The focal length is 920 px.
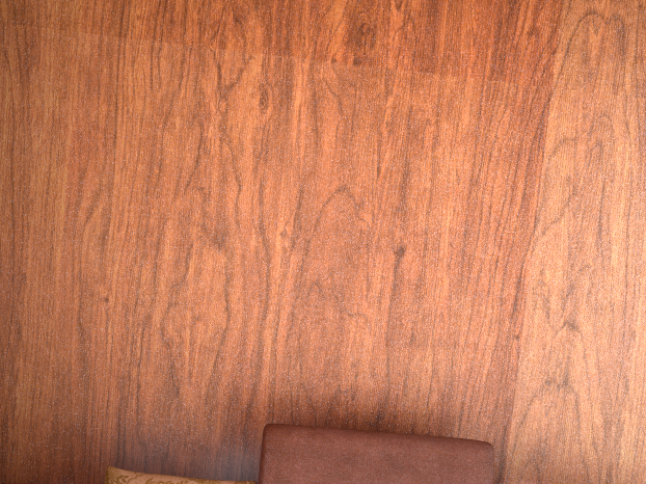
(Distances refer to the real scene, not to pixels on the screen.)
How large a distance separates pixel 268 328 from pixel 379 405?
1.30ft

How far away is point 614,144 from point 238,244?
1.13 m

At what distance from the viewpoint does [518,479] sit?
2732mm

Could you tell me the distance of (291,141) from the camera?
2.60 meters

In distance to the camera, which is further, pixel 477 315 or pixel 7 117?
pixel 477 315

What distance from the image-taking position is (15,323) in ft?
8.34

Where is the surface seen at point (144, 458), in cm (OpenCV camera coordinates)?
(-51, 62, 260)

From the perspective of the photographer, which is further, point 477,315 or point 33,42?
point 477,315

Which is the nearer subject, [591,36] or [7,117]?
[7,117]

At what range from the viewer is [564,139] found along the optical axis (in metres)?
2.69

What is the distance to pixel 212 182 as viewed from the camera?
8.47 ft

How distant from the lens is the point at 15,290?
2537mm

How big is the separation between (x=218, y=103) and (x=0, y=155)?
617mm

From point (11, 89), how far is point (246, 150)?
2.18 ft

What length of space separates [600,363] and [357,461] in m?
0.82

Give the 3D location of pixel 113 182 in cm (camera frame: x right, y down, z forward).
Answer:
(-58, -17, 255)

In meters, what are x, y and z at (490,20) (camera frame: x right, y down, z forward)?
(0.48, -0.63, 2.64)

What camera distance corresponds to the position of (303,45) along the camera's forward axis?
259 cm

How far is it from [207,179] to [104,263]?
1.22 ft

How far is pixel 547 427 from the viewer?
2731 mm

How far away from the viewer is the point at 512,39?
266 centimetres
